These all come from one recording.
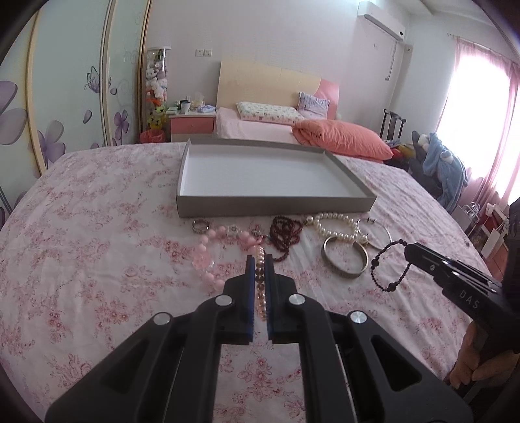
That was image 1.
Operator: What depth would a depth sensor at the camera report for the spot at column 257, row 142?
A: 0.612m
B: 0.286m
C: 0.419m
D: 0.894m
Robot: C
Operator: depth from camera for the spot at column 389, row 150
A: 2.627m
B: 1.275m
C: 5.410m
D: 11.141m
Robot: B
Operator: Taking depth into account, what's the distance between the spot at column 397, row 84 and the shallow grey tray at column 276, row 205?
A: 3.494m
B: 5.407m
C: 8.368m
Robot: A
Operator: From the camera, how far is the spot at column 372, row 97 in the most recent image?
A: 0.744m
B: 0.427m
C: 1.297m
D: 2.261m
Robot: D
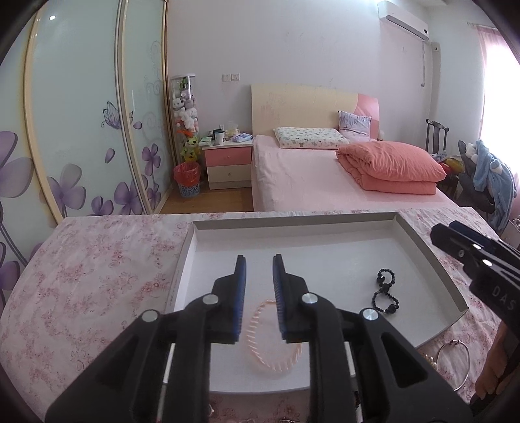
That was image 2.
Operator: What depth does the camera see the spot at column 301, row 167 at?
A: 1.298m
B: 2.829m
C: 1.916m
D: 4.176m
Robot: A
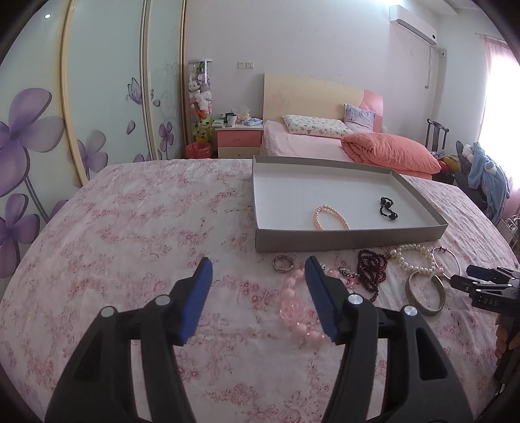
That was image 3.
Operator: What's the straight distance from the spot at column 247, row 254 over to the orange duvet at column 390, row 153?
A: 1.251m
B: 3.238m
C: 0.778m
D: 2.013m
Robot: A
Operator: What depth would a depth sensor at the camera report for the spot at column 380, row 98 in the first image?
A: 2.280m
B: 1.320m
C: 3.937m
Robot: A
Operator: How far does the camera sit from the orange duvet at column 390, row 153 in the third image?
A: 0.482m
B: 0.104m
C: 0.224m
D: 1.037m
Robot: D
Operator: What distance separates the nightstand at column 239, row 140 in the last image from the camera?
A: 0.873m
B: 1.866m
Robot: B
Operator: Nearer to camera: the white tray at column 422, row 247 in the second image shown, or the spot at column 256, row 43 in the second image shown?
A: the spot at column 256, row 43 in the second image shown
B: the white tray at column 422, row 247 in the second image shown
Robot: B
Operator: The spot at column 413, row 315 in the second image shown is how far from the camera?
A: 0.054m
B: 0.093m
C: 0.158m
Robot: C
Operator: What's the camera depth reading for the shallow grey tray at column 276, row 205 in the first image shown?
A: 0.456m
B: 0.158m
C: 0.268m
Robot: C
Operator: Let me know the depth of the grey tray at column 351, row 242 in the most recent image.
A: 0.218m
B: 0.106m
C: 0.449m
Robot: A
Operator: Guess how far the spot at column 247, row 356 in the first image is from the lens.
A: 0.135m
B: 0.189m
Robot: A
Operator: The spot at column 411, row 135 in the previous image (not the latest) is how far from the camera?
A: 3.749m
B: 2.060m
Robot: B
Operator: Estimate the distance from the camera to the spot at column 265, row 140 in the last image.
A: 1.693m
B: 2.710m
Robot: A
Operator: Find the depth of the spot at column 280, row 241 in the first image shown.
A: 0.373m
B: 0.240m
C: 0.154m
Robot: B
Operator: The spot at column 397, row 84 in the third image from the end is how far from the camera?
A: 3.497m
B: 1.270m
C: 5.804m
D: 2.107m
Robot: D
